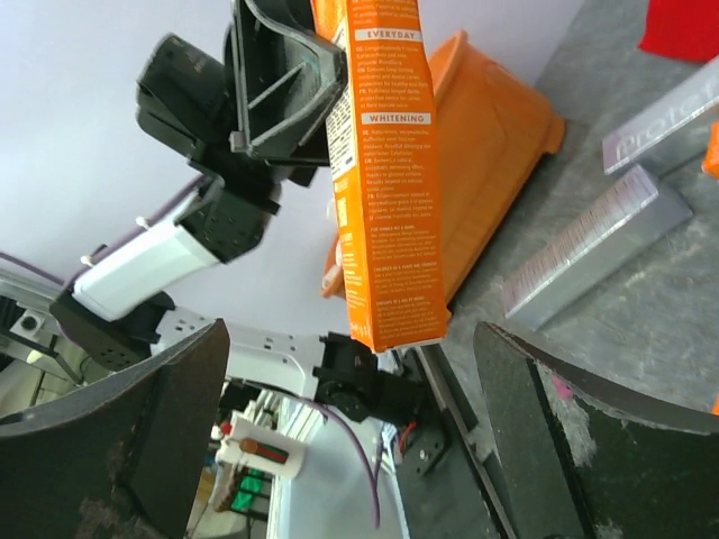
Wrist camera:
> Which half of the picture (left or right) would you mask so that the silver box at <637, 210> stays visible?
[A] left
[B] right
A
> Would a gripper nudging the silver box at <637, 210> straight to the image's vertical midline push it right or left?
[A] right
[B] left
B
